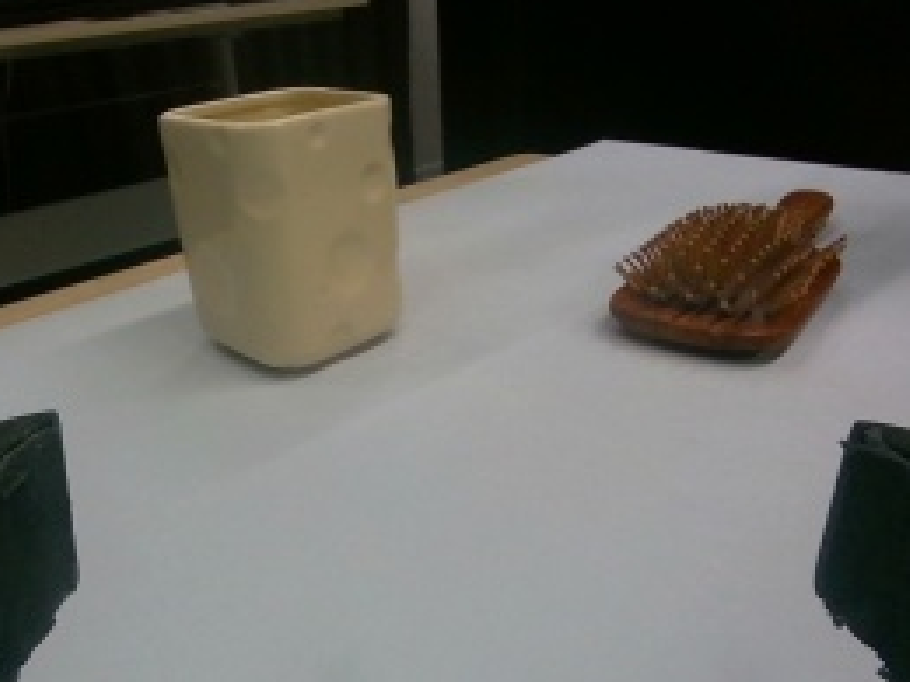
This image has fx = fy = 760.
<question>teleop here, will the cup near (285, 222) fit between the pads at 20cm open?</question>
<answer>yes</answer>
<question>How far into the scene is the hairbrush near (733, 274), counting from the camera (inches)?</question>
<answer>13.5</answer>
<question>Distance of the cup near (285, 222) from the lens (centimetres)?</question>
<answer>31.0</answer>
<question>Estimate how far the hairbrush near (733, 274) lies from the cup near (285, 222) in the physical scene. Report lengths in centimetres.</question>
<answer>20.1</answer>
